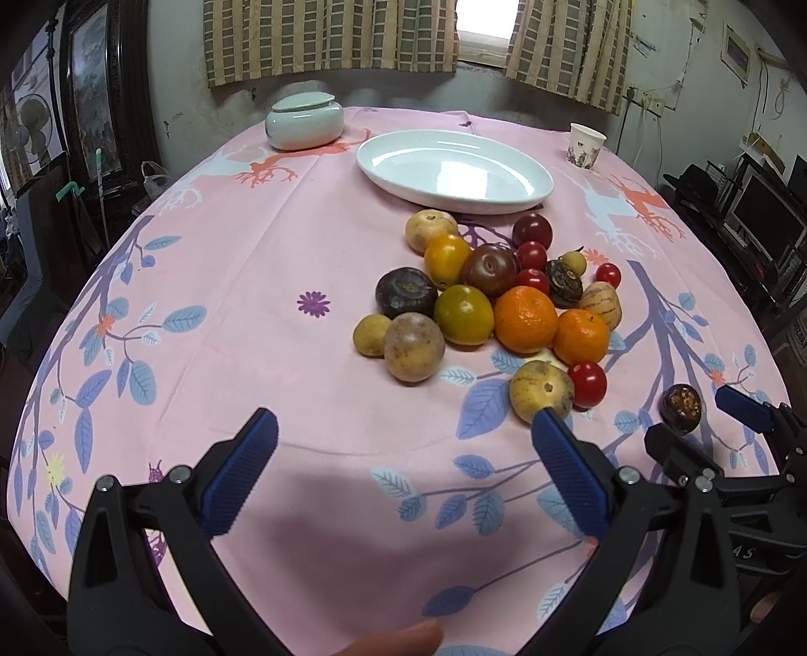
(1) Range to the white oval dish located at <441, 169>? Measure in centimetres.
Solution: Maybe 38.4 cm.
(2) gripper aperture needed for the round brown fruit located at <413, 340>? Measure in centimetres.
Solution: Close to 3.5 cm.
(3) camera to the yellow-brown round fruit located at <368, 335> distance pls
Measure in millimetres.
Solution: Estimated at 196 mm.
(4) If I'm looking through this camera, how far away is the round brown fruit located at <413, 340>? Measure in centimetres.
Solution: 17.0 cm.
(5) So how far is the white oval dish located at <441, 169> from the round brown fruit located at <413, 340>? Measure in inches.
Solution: Estimated: 12.1 in.
